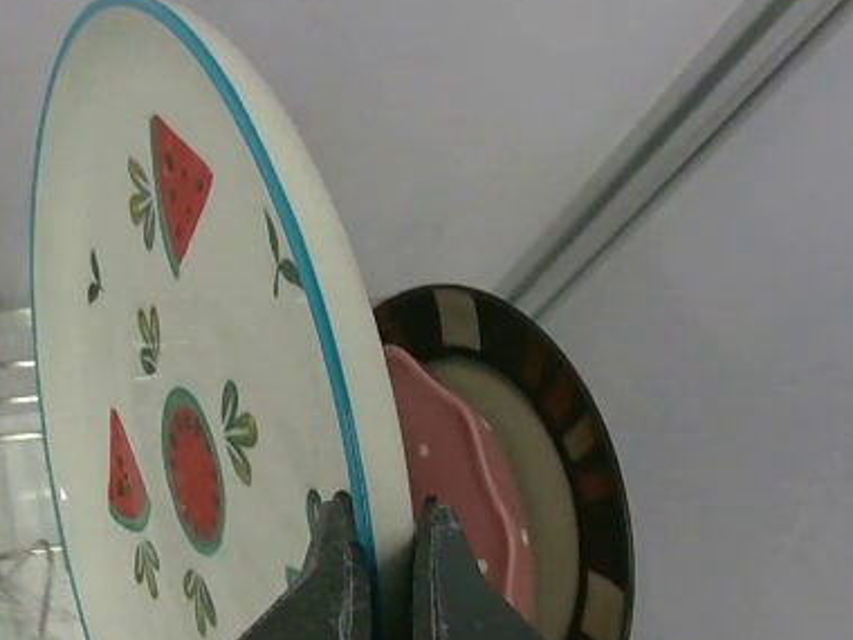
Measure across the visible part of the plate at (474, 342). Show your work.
Actual size ~ 16.5 cm
Edges: (443, 285), (630, 634)
Size in the image = sqrt((630 - 443)**2 + (634 - 285)**2) = 396 px
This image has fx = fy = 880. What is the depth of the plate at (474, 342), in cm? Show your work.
Distance from the camera = focal length * actual size / size in the image = 880 * 16.5 / 396 = 36.7 cm
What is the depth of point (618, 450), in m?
0.54
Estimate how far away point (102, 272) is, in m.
0.25
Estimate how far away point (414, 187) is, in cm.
42.5
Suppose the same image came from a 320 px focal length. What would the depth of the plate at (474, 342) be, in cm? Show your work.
Distance from the camera = focal length * actual size / size in the image = 320 * 16.5 / 396 = 13.3 cm
